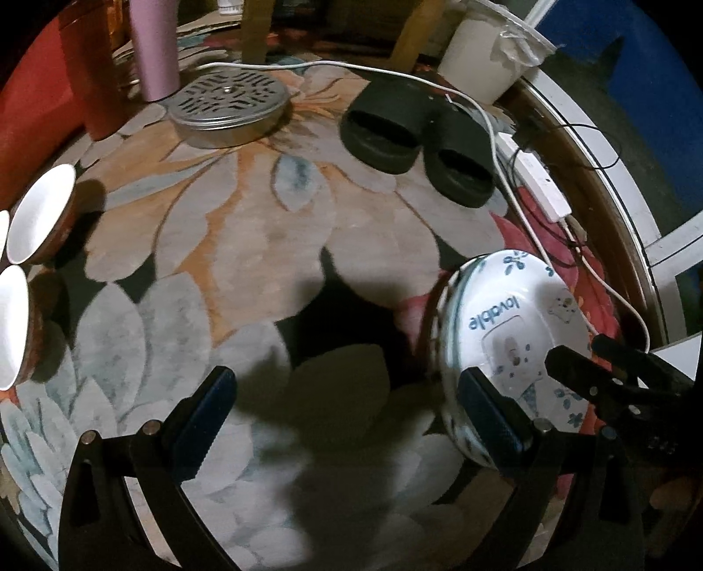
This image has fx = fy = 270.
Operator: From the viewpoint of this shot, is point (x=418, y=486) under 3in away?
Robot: No
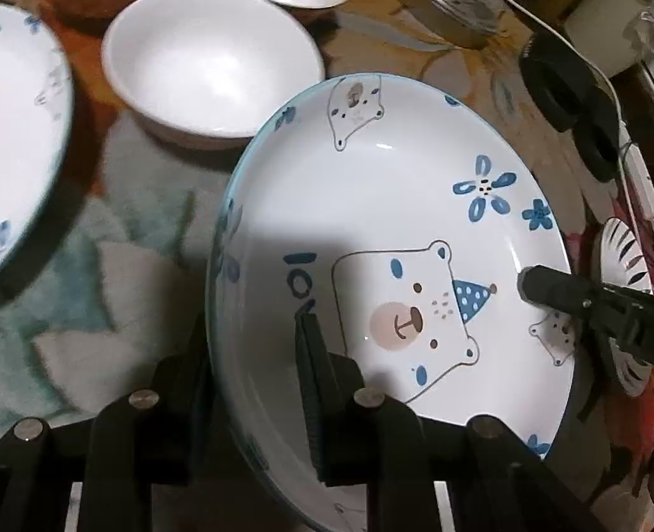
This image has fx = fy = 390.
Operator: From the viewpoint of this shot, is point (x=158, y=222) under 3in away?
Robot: No
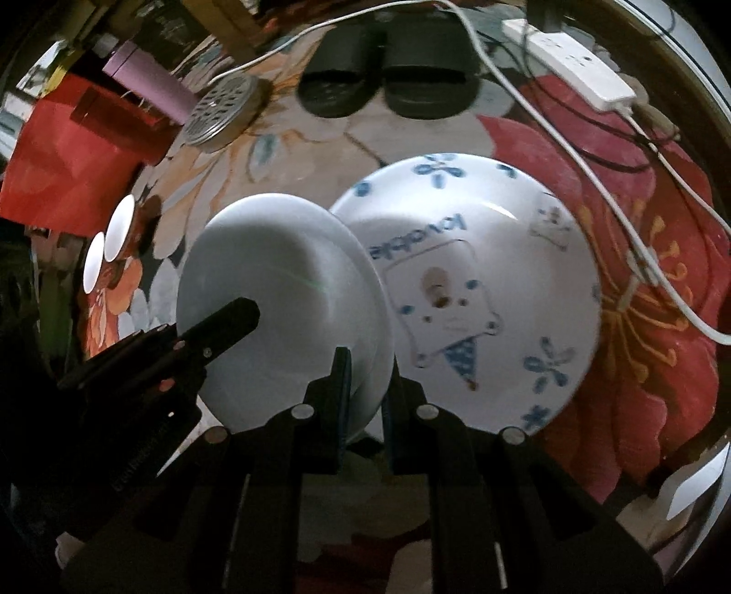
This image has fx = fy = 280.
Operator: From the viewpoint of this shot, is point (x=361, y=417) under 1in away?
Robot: No
